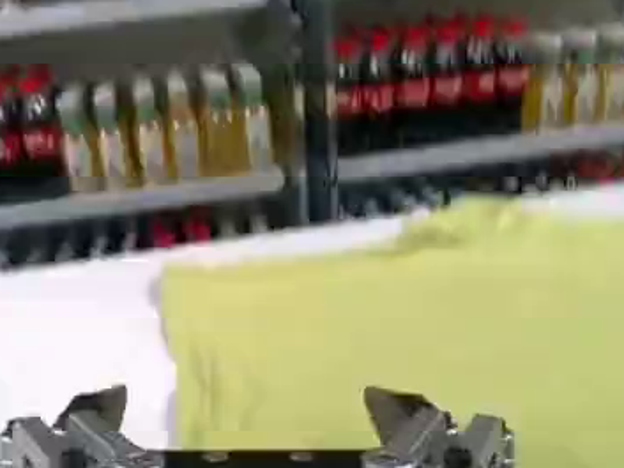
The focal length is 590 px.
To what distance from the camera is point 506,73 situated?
4.109 feet

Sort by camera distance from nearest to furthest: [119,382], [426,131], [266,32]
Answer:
[119,382] → [266,32] → [426,131]

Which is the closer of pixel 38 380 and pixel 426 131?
pixel 38 380

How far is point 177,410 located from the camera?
0.383 meters

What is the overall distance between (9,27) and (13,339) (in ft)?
2.433

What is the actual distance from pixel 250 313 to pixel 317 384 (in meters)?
0.115

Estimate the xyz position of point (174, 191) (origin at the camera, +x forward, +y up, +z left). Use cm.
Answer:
(112.6, 8.3, 27.3)

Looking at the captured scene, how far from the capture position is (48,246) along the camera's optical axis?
4.035 feet

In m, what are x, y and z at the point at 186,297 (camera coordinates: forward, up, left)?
(0.531, -0.059, 0.118)

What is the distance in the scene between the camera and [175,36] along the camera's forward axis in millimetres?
1338

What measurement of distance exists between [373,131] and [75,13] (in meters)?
0.627

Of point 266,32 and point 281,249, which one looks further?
point 266,32

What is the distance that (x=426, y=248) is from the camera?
0.623 meters

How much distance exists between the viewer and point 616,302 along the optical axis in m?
0.508

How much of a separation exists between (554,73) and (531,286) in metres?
0.905

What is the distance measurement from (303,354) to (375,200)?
0.967m

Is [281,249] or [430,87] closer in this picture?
[281,249]

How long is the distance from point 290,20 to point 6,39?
2.223ft

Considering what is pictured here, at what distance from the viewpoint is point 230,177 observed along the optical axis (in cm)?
114.8

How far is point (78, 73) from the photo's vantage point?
1.284m

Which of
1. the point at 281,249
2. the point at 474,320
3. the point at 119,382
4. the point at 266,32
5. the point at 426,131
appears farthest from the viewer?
the point at 426,131

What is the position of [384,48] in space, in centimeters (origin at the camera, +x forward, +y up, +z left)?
(117.6, 35.7, -13.2)

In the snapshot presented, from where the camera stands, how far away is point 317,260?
1.976 feet
